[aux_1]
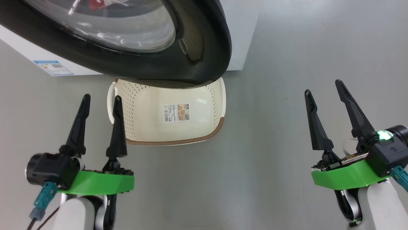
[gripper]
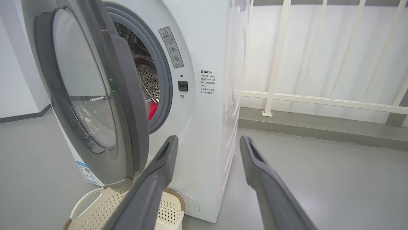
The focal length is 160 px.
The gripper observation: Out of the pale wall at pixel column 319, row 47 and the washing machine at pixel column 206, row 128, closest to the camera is the washing machine.
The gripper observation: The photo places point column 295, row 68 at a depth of 1.00 m.
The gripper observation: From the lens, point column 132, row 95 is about 0.19 m away.
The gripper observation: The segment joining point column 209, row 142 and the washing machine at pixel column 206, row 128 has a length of 0.04 m.
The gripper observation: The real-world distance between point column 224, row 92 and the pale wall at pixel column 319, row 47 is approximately 0.95 m.
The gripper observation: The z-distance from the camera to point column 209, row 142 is 0.37 m.
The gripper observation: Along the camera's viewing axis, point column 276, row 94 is 1.07 m out.
